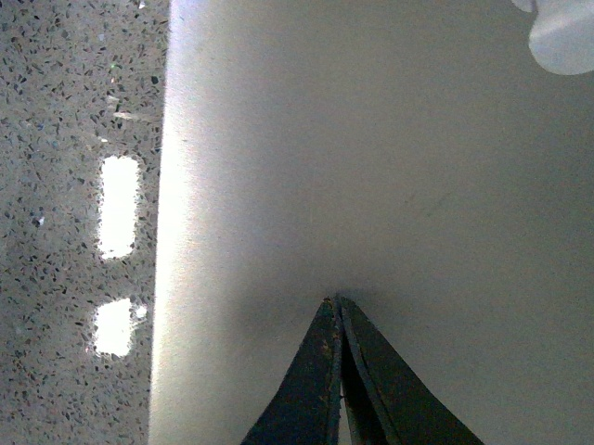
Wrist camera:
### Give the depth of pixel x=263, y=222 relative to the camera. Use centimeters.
It's roughly 10.1 centimeters from the lens.

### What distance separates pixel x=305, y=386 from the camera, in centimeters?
6.7 centimeters from the camera.

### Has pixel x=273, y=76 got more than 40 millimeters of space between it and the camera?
Yep

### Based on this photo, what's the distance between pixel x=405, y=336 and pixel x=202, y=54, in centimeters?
Looks like 9.7 centimeters.

